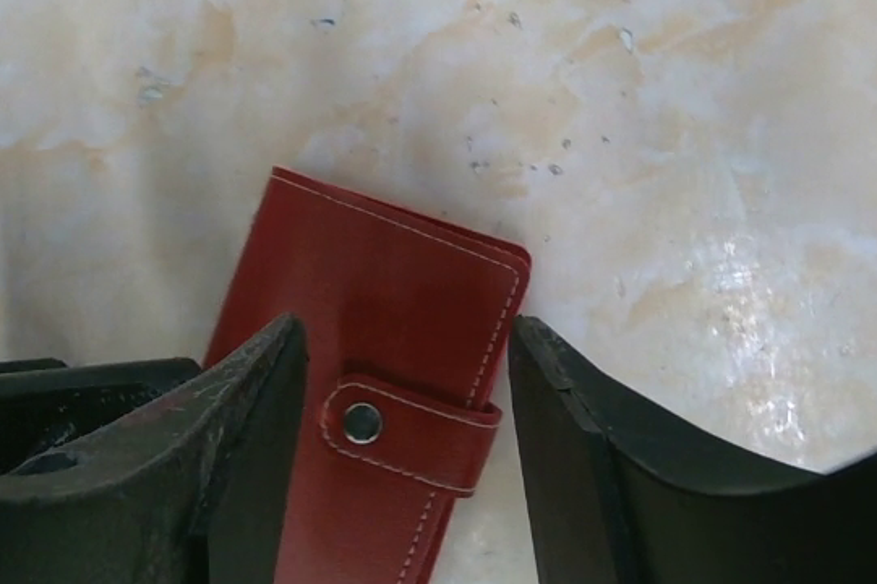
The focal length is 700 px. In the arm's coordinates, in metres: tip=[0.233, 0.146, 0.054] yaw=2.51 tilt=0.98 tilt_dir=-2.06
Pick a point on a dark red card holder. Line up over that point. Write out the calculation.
Dark red card holder: at (401, 284)
Where the gripper would land: (433, 324)
Gap right in the image ≈ -0.008 m
Gap up in the image ≈ 0.009 m
Image right, in the arm's axes = (cos(yaw), sin(yaw)) = (cos(2.51), sin(2.51)) = (-0.807, 0.590)
Image up, in the arm's axes = (-sin(yaw), cos(yaw)) = (-0.590, -0.807)
Move = gap right × image right + gap up × image up = -0.008 × (-0.807, 0.590) + 0.009 × (-0.590, -0.807) = (0.001, -0.012) m
Target = tip + move = (0.233, 0.146) + (0.001, -0.012) = (0.234, 0.134) m
Distance to move = √(0.001² + (-0.012)²) = 0.012 m
Lined up already (within 0.02 m)? 0.012 < 0.02, so yes
